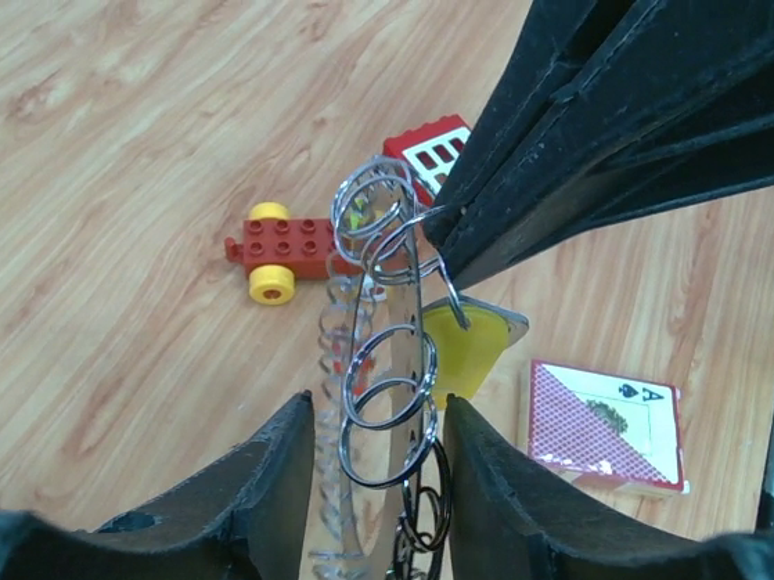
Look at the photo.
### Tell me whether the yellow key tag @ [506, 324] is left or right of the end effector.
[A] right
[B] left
[A] right

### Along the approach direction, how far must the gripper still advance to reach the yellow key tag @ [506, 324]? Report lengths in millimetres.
8 mm

